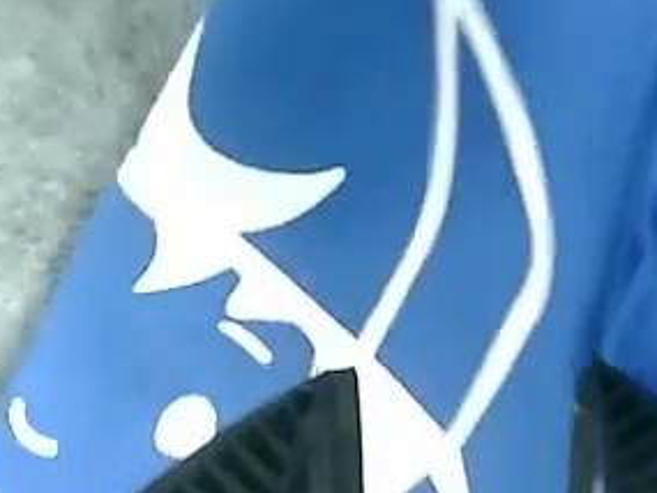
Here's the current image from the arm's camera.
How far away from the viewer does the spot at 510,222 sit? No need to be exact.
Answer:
0.16 m
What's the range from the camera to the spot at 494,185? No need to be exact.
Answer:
0.16 m
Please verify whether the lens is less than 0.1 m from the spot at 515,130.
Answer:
Nope
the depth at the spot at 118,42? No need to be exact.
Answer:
0.16 m
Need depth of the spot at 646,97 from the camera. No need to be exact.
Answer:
0.15 m
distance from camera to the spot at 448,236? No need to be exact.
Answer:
0.16 m
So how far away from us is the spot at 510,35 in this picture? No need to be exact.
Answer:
0.15 m
